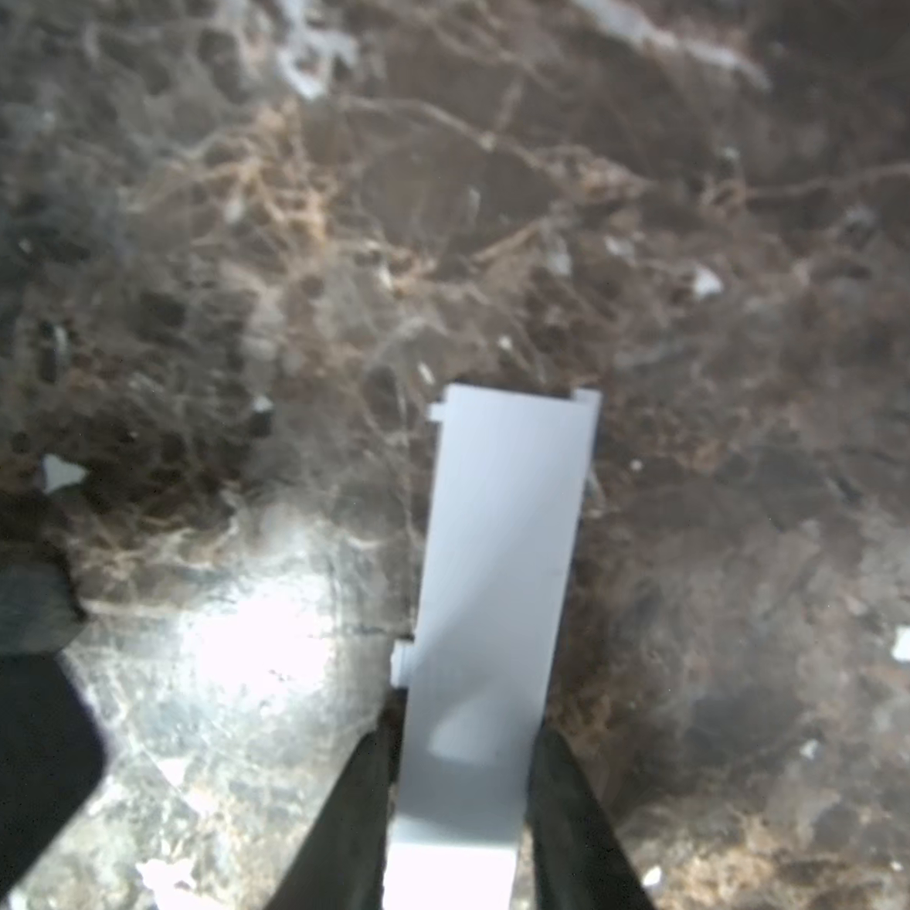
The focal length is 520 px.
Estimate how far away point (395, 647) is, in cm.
9.4
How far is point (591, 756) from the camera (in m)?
0.095
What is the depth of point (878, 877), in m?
0.097
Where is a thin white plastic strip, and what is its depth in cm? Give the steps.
Location: (515, 441)
Endpoints: (414, 641), (552, 658)
Apparent size = √((552 − 414)² + (658 − 641)²) = 139 px
Actual size ≈ 2.4 cm
Depth = focal length × actual size ÷ apparent size = 520 × 2.4 ÷ 139 = 9.0 cm
